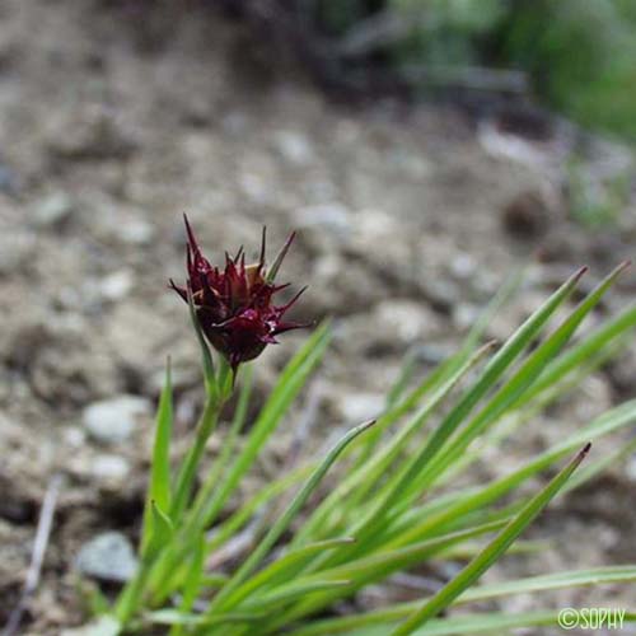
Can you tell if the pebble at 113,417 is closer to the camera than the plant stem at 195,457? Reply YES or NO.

NO

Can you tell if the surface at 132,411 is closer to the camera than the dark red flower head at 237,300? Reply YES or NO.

NO

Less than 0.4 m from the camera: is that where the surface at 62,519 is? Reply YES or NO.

YES

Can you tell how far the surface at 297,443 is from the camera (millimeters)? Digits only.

238

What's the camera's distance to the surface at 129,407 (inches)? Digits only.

9.1

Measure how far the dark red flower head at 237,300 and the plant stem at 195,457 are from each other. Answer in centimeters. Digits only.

2.9

